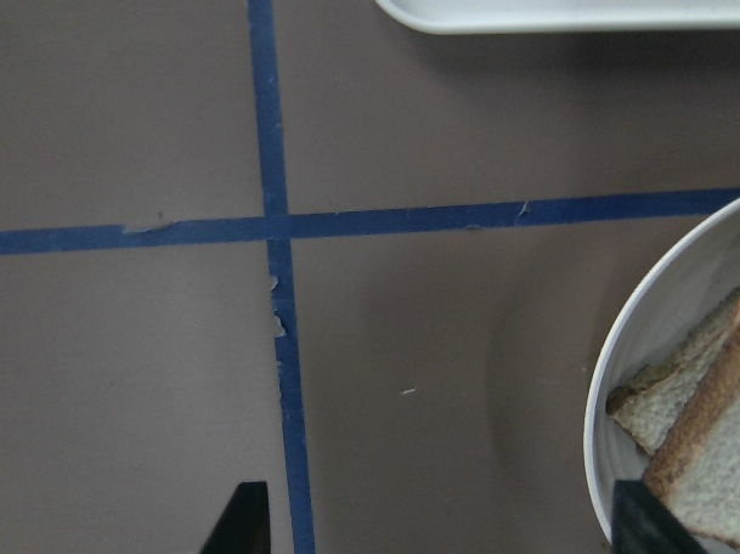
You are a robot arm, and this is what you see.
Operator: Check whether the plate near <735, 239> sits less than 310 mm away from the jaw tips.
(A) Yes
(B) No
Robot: A
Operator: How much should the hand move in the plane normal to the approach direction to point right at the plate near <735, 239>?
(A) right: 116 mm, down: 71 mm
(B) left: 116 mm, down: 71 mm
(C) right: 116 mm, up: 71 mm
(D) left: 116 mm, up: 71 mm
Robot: C
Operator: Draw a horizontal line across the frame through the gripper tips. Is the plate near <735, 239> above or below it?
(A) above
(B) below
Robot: A
